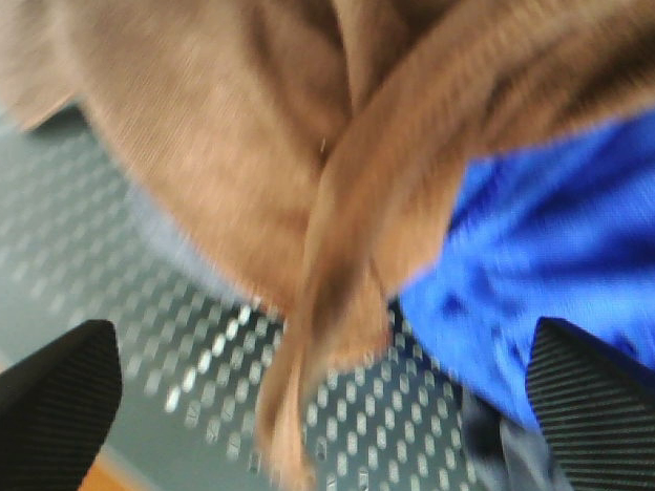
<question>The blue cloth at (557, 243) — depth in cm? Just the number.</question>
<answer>17.2</answer>
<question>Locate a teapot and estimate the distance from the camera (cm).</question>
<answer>Not in this picture.</answer>
